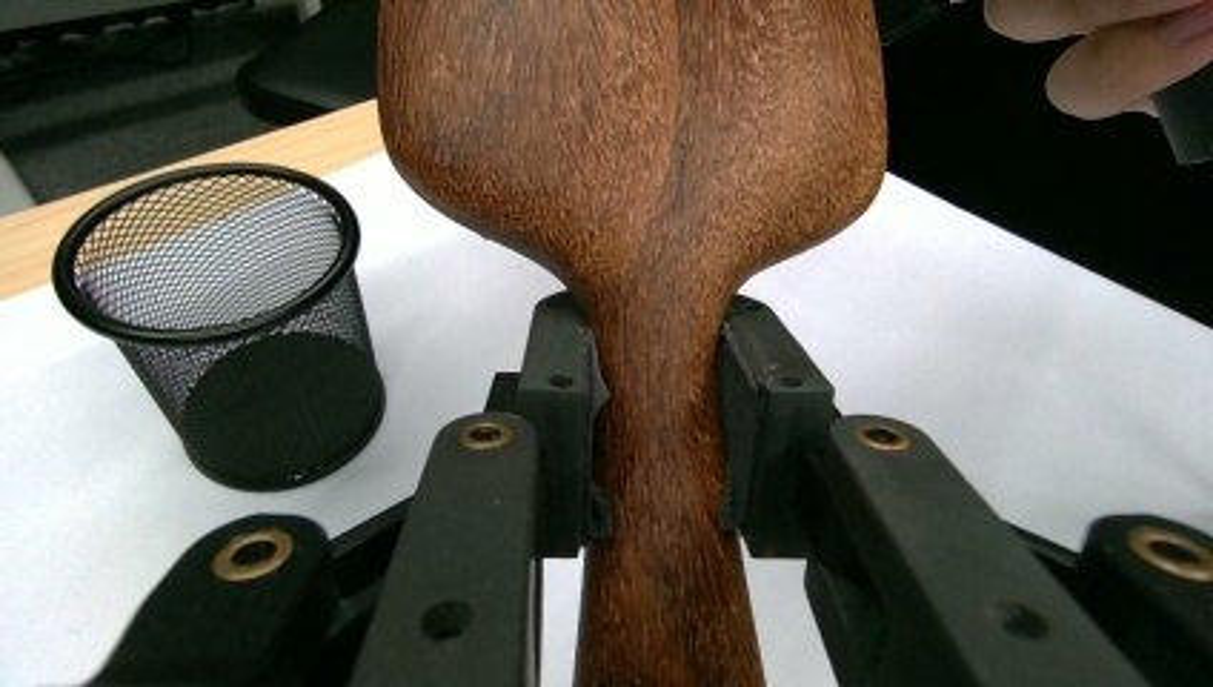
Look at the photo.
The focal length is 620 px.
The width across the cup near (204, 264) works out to 8.6 cm.
